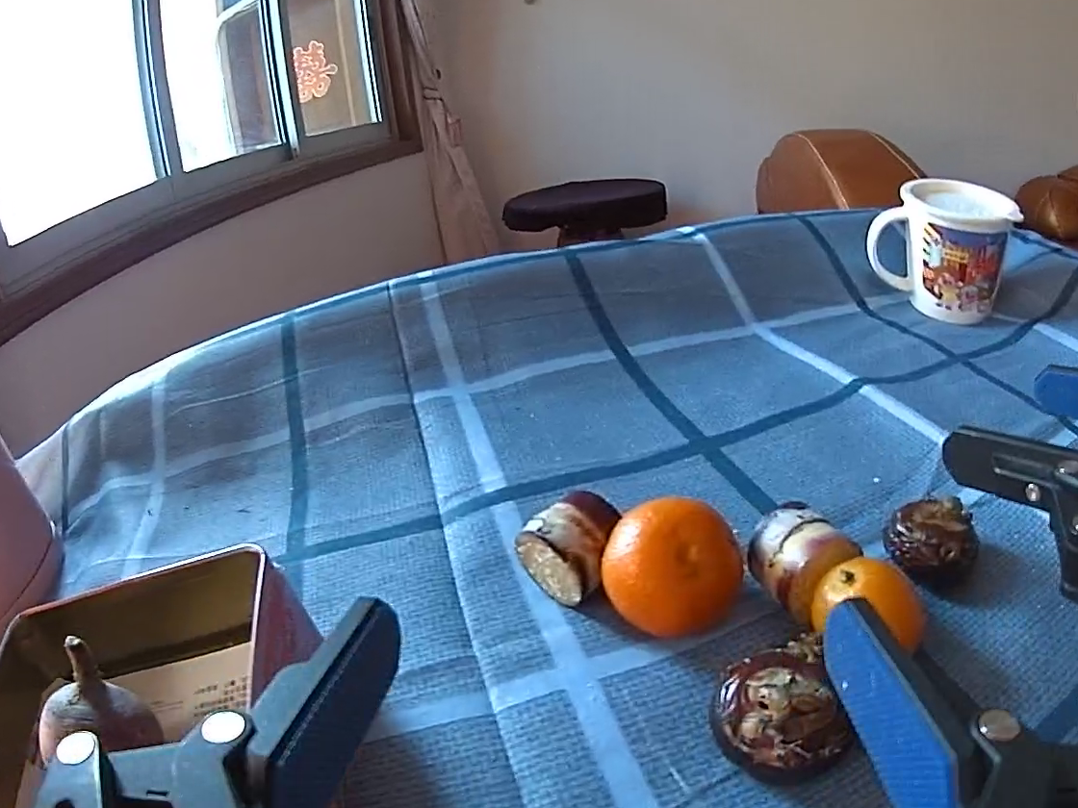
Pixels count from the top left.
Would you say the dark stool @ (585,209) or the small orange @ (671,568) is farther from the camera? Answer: dark stool
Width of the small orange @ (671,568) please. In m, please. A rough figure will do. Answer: 0.05
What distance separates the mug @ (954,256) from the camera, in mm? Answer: 365
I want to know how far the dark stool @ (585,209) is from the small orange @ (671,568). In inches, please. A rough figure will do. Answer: 75
